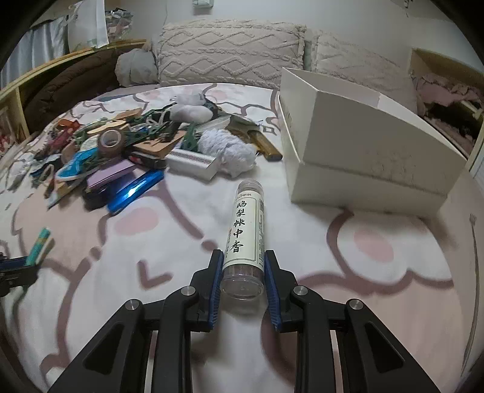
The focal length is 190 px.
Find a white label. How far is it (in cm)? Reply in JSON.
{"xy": [244, 247], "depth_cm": 10.8}
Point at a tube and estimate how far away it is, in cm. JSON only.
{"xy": [242, 281], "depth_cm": 9.4}
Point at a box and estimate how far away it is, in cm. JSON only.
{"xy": [355, 149], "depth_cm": 13.9}
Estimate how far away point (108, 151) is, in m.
0.188
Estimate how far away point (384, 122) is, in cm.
11.4
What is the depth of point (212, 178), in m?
0.202
